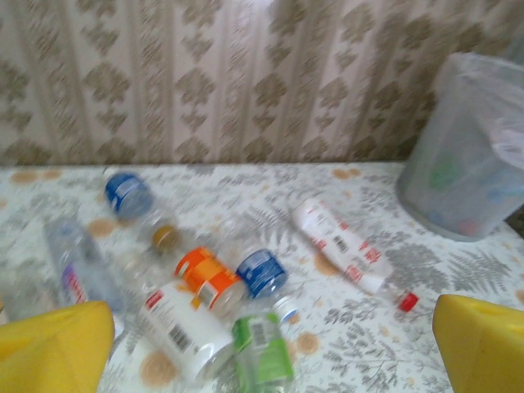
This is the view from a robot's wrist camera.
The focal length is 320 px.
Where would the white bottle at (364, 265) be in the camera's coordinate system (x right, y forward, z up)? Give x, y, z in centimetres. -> [16.1, 51.3, -11.1]
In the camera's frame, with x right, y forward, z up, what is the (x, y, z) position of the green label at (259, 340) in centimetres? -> [-0.6, 35.4, -15.9]
